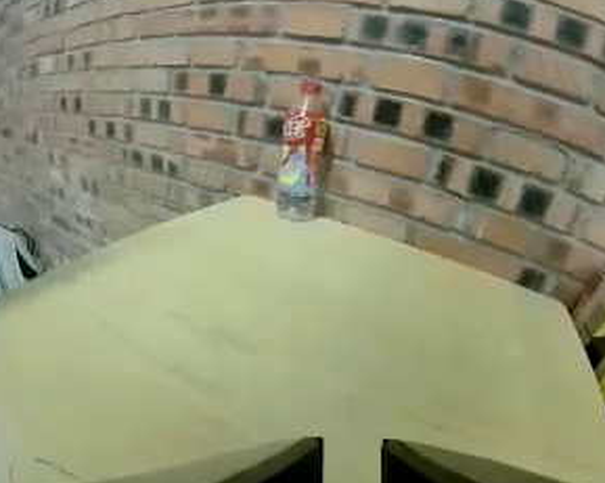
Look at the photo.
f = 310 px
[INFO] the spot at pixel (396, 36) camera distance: 0.392 m.
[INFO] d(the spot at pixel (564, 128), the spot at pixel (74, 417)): 0.569 m.
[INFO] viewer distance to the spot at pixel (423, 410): 0.195 m.
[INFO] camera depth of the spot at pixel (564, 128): 0.321 m.
